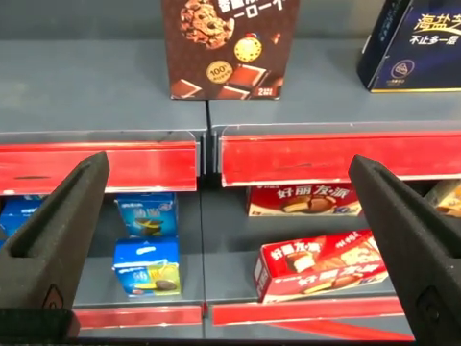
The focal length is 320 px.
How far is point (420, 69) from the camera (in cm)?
23.9
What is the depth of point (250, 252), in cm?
57.1
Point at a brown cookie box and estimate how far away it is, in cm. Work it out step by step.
Location: (225, 48)
Edges: (166, 49), (290, 49)
Size in the image = 290 - 166 = 124 px
True size ≈ 8.4 cm
Depth = focal length × true size / size in the image = 320 × 8.4 / 124 = 21.7 cm
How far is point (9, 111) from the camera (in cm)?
24.7
